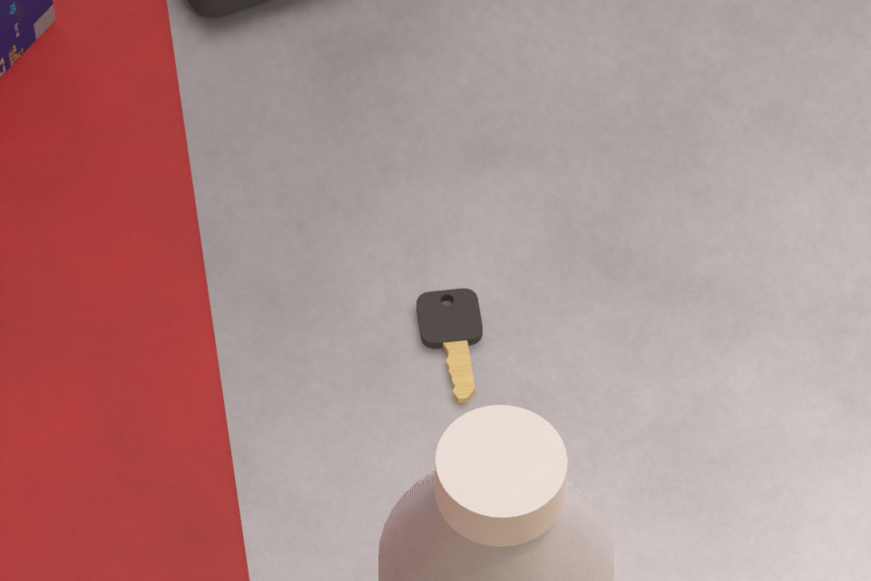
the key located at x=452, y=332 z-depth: 33.7 inches.
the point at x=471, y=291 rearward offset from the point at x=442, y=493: 7.9 inches.
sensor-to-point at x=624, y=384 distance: 33.5 inches.
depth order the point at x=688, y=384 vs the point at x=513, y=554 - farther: The point at x=688, y=384.
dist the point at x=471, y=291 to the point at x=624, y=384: 2.1 inches.
